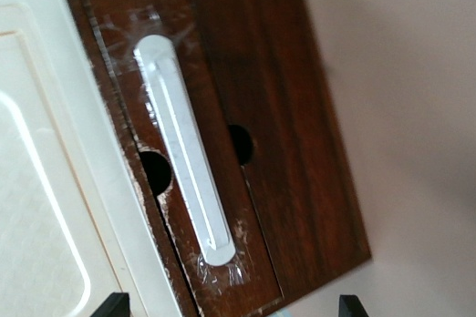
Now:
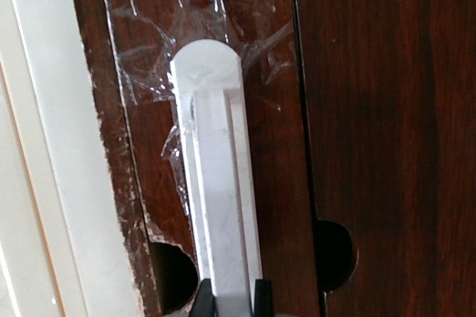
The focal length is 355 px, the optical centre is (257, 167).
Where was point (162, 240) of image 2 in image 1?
[147, 149]
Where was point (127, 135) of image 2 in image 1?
[116, 92]
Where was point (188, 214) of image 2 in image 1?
[159, 131]
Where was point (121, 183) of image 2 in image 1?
[117, 120]
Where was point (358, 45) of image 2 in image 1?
[230, 29]
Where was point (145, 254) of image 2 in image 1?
[137, 160]
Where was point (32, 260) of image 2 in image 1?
[65, 181]
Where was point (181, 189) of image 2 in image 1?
[153, 118]
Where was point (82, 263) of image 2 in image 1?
[97, 177]
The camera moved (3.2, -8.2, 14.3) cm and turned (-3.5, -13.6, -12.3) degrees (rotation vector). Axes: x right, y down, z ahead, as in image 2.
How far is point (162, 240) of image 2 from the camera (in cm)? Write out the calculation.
In image 1: (147, 149)
Lens distortion: small
With the camera's turn undone = (147, 149) rotated by (3.5, 13.6, 12.3) degrees = (242, 115)
Parallax in y = 115 - 240 = -125 px
Pixels from centre = 115 - 167 = -52 px
Depth = (focal length × move down - pixels from centre × move ahead) / parallax = (355 × (-8.2) - (-52) × 14.3) / (-125) = (-2911 - (-743.6)) / (-125) = -2167.4 / (-125) = 17.3 cm
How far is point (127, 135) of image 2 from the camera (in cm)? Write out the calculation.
In image 1: (116, 92)
Lens distortion: small
With the camera's turn undone = (116, 92) rotated by (3.5, 13.6, 12.3) degrees = (225, 55)
Parallax in x = 225 - 127 = 98 px
Pixels from centre = 225 - 257 = -32 px
Depth = (focal length × move right - pixels from centre × move ahead) / parallax = (355 × 3.2 - (-32) × 14.3) / 98 = (1136 - (-457.6)) / 98 = 1593.6 / 98 = 16.3 cm
